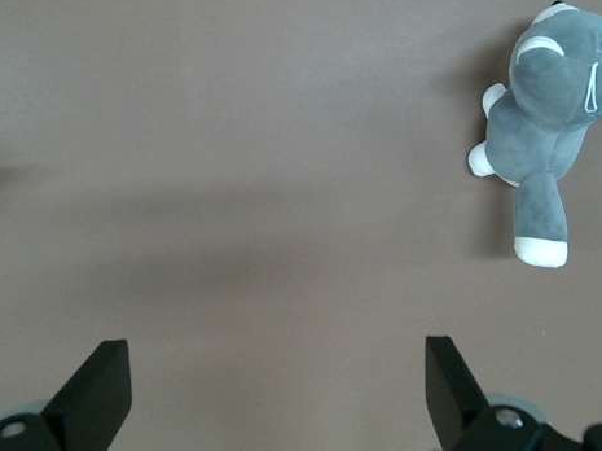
lateral correction for the small plush at (574, 64): right
up/down move to align with the small plush at (574, 64) (tool frame): 4.5 inches up
TCP to the small plush at (574, 64) along tool axis: 12.1 inches
